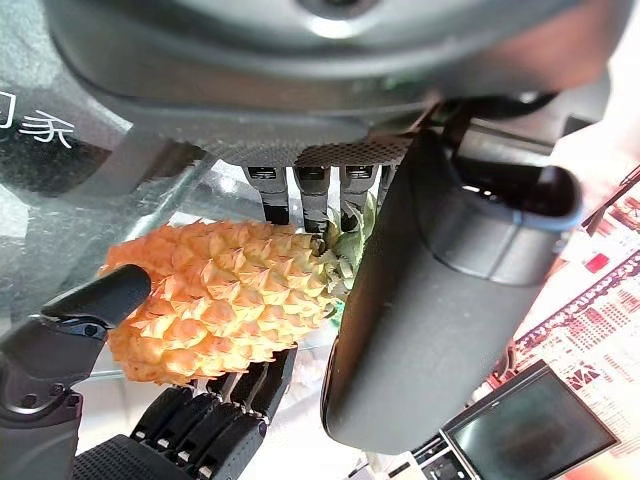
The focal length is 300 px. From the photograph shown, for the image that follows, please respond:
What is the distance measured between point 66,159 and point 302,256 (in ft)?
0.614

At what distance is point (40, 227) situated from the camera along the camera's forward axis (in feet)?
0.783

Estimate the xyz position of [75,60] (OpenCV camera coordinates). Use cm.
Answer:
(-4.0, -3.0, 4.7)

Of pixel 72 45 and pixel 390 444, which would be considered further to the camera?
pixel 390 444

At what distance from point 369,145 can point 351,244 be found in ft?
0.301

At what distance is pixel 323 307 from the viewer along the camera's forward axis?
0.564ft

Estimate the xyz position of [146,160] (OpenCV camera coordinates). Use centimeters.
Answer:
(-15.2, -7.5, 24.6)

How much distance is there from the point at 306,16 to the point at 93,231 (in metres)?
0.308

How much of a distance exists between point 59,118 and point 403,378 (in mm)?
254

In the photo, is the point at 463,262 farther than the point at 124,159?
No

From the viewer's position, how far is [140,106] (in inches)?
2.16

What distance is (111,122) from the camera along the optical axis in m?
0.211

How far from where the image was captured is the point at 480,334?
0.197ft

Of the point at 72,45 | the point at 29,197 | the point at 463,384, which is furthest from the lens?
the point at 29,197

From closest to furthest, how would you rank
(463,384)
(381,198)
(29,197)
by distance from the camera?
(463,384) < (381,198) < (29,197)

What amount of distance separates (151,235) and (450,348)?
0.185 meters

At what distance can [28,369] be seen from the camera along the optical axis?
0.113 m

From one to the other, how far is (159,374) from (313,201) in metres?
0.116

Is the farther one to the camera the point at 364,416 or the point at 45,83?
the point at 45,83

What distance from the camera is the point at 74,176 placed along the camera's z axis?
0.737ft

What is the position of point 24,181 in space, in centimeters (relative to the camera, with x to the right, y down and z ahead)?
(-21.3, -4.9, 20.8)

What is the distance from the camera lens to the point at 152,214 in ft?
0.946

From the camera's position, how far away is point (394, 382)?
2.78 inches
